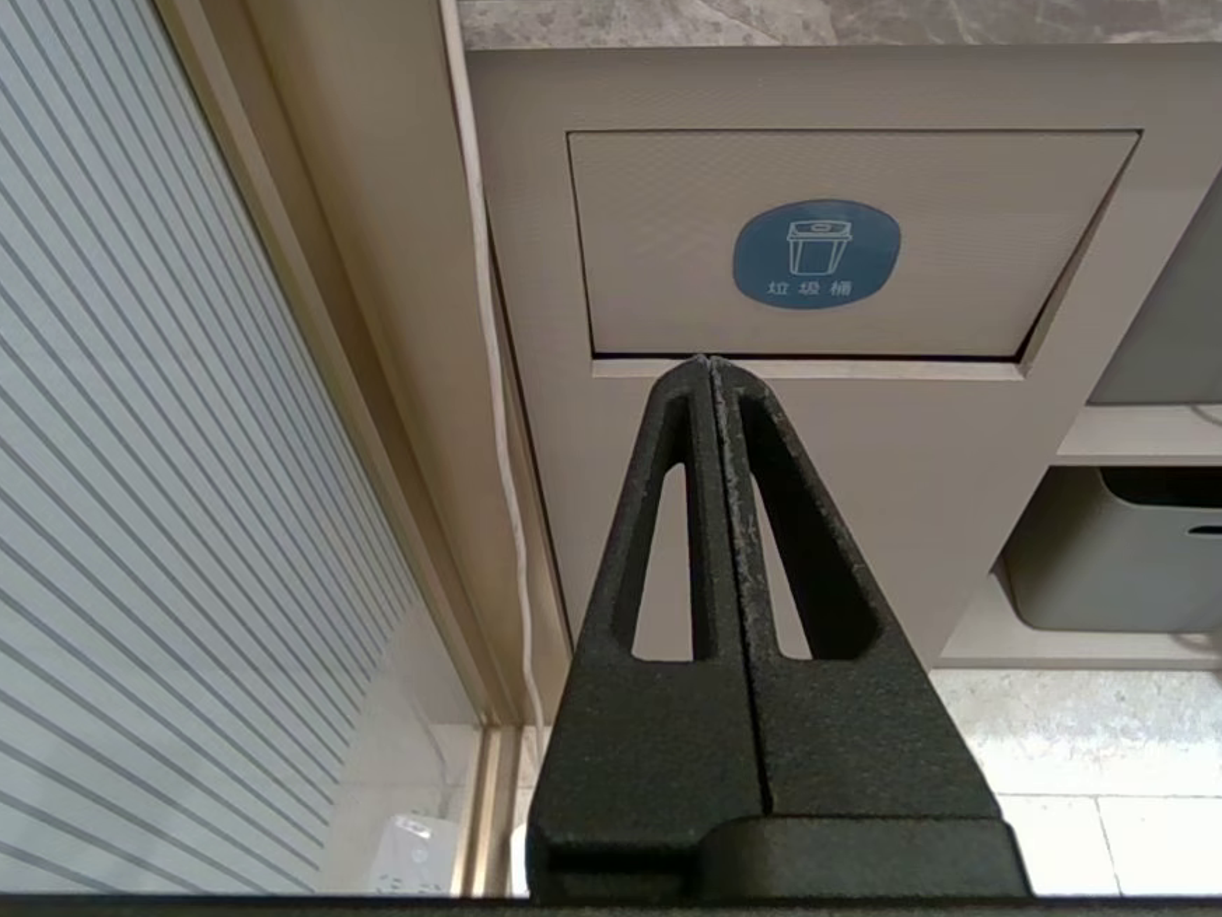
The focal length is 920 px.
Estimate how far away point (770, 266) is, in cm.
57.4
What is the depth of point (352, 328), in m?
0.50
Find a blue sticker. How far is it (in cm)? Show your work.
Location: (819, 247)
Edges: (734, 254), (897, 254)
Span in the image = 897 − 734 = 163 px
Actual span ≈ 10.1 cm
Depth = focal length × actual span / span in the image = 920 × 10.1 / 163 = 57.0 cm
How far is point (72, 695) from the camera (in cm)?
30.3
